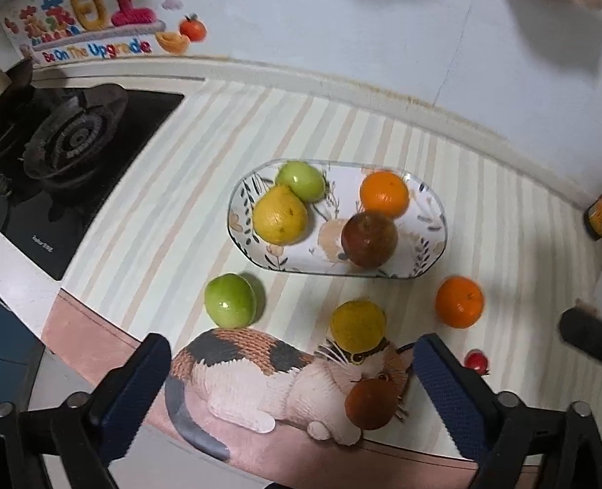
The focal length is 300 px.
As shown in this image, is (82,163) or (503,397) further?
(82,163)

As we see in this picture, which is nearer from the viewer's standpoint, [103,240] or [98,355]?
[98,355]

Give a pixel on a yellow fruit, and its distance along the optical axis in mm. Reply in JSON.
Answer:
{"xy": [279, 214], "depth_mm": 315}

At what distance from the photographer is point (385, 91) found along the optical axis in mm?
438

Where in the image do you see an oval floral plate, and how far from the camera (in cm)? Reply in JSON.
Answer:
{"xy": [432, 253], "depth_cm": 34.5}

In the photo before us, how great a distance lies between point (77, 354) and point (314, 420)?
0.313 meters

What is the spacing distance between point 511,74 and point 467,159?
0.170m

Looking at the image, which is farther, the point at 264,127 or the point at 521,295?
the point at 264,127

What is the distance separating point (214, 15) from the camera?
1.268 feet

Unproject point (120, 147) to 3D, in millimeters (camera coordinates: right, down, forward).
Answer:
(-309, -169, 437)

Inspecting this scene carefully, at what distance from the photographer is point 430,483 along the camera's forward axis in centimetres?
24.8

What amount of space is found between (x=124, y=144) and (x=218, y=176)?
203 mm

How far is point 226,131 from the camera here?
1.479ft

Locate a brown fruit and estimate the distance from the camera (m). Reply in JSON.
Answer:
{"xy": [369, 240], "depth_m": 0.310}

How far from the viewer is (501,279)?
0.355 metres

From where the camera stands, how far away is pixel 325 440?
277 millimetres

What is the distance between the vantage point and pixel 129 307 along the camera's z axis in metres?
0.332

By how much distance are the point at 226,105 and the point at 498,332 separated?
549 mm

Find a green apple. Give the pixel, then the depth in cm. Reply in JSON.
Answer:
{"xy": [301, 181], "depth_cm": 34.6}

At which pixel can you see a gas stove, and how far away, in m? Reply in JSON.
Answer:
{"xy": [57, 154], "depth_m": 0.413}

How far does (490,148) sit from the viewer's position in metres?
0.430

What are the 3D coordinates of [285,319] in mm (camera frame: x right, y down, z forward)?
(-17, 84, 334)
